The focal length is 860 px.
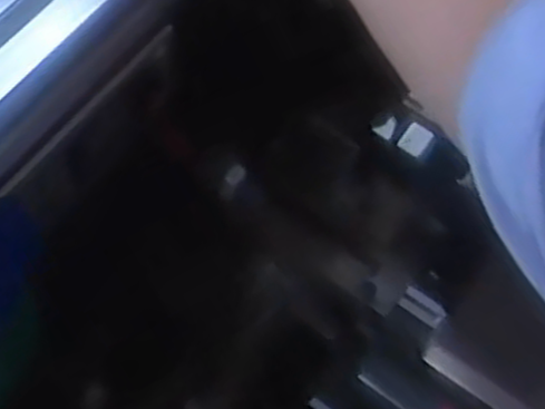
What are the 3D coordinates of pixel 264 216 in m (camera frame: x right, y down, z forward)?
(-0.005, 0.007, 0.499)

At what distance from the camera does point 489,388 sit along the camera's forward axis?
0.479m

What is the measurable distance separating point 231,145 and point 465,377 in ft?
0.574

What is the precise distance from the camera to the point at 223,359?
631mm

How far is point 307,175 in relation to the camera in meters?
0.478

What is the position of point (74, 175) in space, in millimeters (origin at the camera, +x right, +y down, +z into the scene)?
(-81, -12, 347)

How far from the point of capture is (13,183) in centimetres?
30.4

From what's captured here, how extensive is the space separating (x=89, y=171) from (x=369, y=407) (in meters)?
0.311

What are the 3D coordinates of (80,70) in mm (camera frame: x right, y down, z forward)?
(-72, -50, 314)

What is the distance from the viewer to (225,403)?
2.063ft

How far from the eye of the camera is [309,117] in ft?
1.508

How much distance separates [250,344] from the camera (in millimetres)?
622

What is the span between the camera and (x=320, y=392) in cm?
60.4

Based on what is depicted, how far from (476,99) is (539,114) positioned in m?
0.018

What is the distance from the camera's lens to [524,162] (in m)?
0.236
